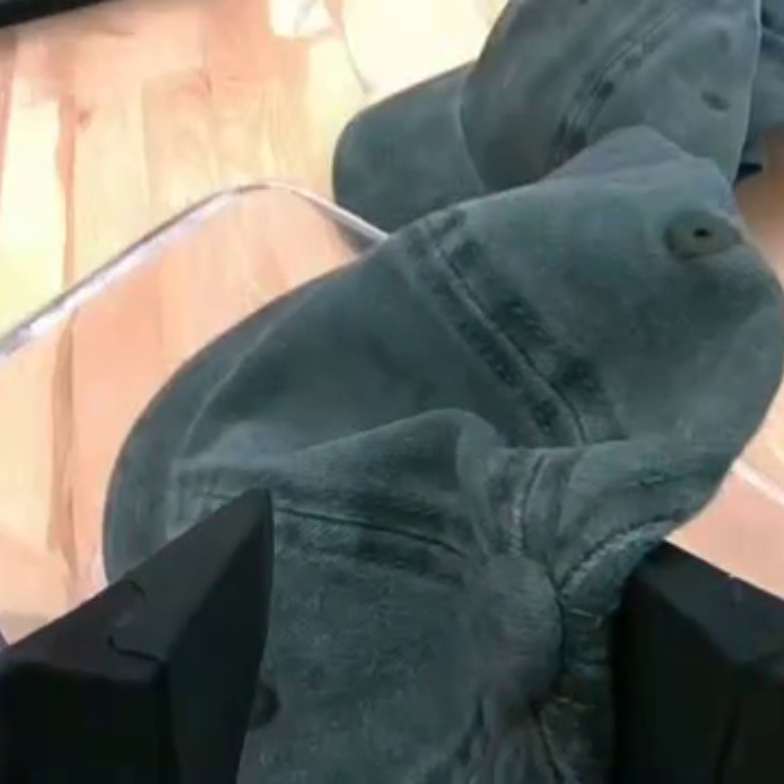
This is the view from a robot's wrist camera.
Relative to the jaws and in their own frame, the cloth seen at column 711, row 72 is 12 cm right, 8 cm up and 17 cm forward.
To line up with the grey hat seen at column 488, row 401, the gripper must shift right.
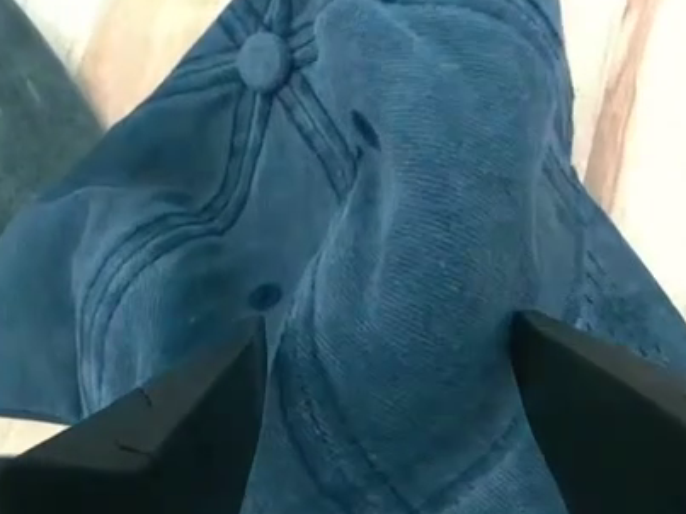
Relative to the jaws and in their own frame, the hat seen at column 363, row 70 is 0 cm left, 5 cm up and 2 cm forward.
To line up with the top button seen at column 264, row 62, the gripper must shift left.
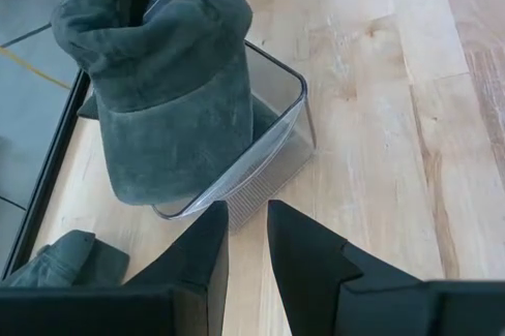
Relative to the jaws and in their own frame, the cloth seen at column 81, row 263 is 15 cm left, 17 cm down and 19 cm forward.
